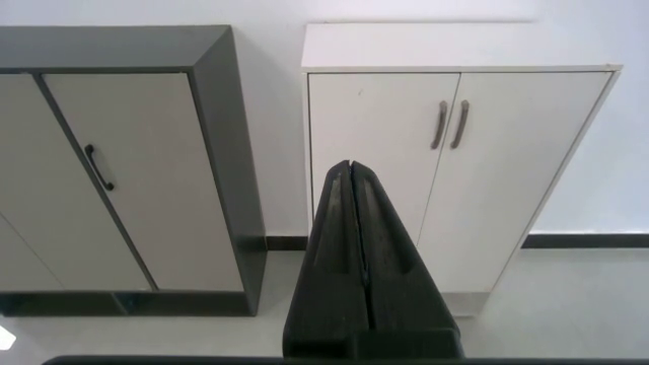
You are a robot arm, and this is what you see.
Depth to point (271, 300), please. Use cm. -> Point (271, 300) sits about 115.5 centimetres away.
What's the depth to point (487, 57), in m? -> It's about 0.611 metres away.
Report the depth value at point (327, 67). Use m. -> That's 0.579 metres.
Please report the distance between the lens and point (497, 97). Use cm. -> Point (497, 97) sits about 60.9 centimetres away.
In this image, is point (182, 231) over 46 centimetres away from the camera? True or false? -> True.
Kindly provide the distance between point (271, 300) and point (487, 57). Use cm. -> The distance is about 95.1 centimetres.
